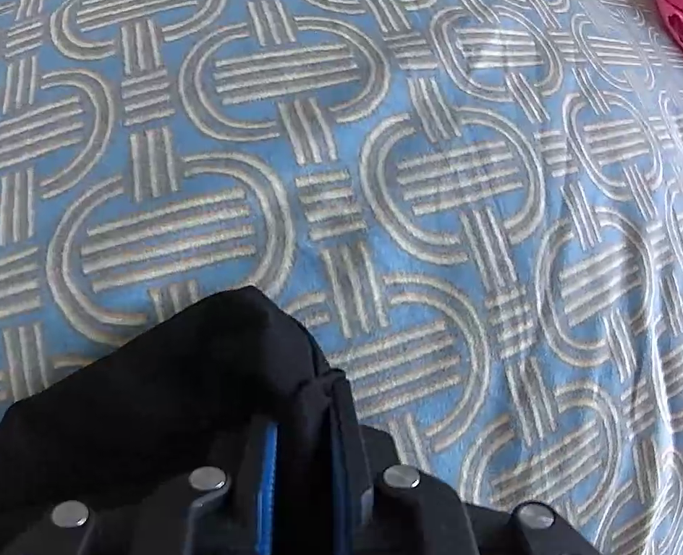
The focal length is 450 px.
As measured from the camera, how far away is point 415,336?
18.1 centimetres

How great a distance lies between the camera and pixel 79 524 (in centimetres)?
5.5

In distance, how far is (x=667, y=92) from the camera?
0.903 feet

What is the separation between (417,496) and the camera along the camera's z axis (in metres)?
0.069

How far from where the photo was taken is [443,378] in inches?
7.08
